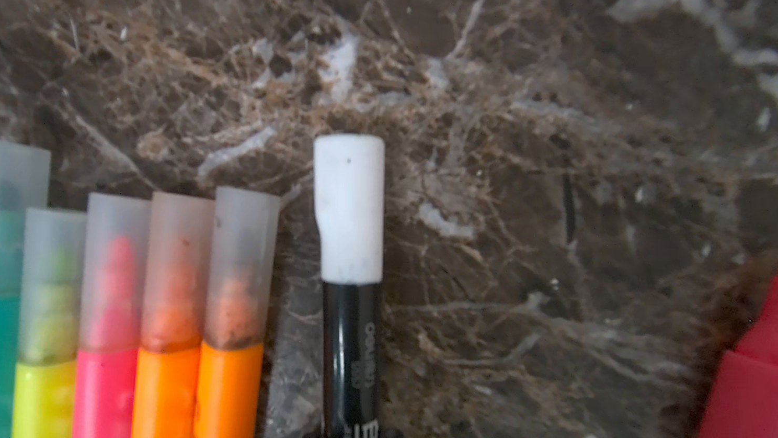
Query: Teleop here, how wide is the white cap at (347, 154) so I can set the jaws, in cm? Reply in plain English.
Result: Width-wise, the white cap at (347, 154) comes in at 1.6 cm.
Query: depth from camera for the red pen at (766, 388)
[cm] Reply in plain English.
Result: The camera sees the red pen at (766, 388) at a depth of 8.0 cm.
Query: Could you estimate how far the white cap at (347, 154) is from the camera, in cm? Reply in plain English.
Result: The white cap at (347, 154) appears at a camera distance of 7.8 cm.
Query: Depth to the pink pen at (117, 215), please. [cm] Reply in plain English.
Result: The z-distance from the camera to the pink pen at (117, 215) is 8.5 cm.
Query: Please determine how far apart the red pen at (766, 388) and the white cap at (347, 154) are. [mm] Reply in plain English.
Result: The red pen at (766, 388) and the white cap at (347, 154) are 107 mm apart.
